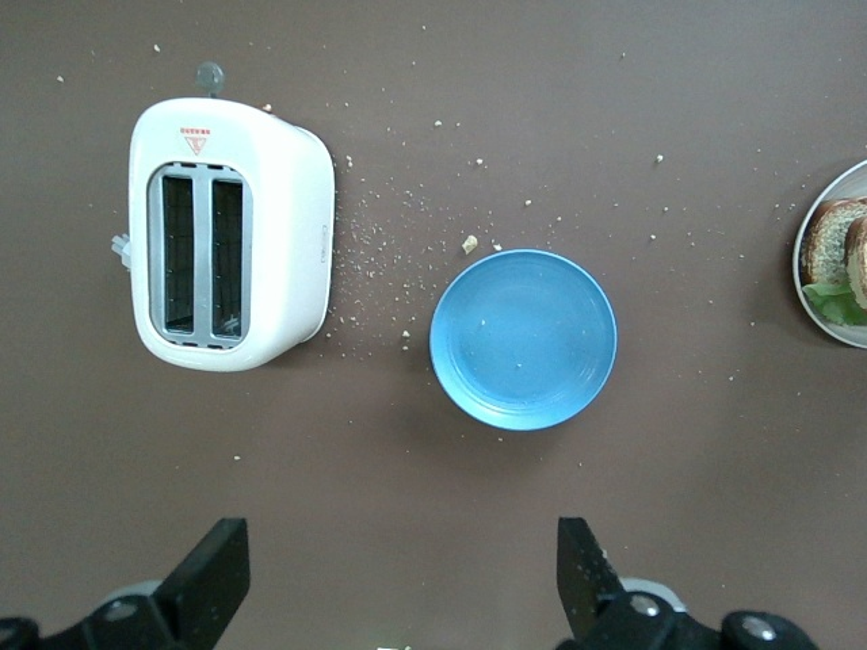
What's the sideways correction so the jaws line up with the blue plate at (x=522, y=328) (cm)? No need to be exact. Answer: 10 cm to the right
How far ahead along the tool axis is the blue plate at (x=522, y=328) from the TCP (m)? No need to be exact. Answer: 0.41 m
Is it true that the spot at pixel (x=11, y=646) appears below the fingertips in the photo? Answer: yes
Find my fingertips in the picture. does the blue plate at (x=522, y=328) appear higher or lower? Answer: higher
